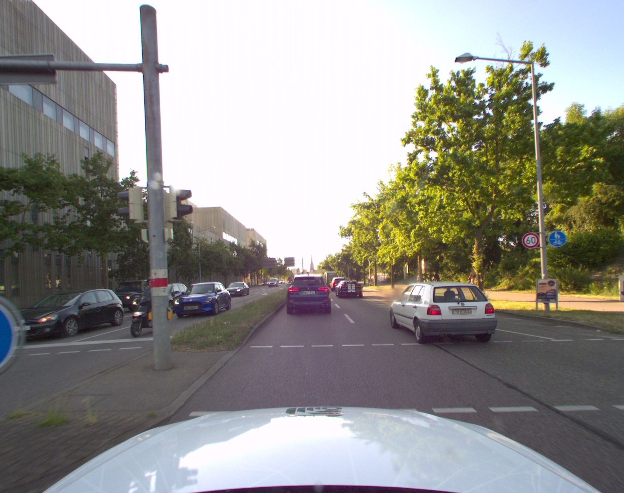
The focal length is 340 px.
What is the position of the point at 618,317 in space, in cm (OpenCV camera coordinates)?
(910, 212, 1018)

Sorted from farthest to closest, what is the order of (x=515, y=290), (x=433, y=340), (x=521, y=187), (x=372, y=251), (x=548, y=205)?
(x=372, y=251), (x=548, y=205), (x=515, y=290), (x=521, y=187), (x=433, y=340)

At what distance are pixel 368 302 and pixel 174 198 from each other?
54.4 feet

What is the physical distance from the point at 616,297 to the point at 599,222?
1185 cm

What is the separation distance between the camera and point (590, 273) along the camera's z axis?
20.9 m

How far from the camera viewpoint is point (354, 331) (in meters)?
9.66

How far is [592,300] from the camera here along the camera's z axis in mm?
15091

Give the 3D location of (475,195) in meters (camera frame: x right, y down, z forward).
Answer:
(7.28, -2.18, 15.70)

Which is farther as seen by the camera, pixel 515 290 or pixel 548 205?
pixel 548 205

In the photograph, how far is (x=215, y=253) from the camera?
55.8 meters

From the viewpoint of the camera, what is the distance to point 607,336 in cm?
823

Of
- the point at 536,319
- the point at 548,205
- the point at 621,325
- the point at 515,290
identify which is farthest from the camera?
the point at 548,205

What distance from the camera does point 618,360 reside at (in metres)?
5.91

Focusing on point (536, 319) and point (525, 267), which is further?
point (525, 267)

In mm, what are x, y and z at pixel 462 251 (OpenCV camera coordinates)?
(15368, 613, 35547)

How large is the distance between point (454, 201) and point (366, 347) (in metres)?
13.7

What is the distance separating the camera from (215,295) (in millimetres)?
14859

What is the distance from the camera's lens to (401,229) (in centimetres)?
2571

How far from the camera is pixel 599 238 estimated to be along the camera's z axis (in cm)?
2124

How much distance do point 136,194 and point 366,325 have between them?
25.1ft

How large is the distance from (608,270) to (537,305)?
9480 mm

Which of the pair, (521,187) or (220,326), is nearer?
(220,326)

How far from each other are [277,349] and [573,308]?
1220 cm
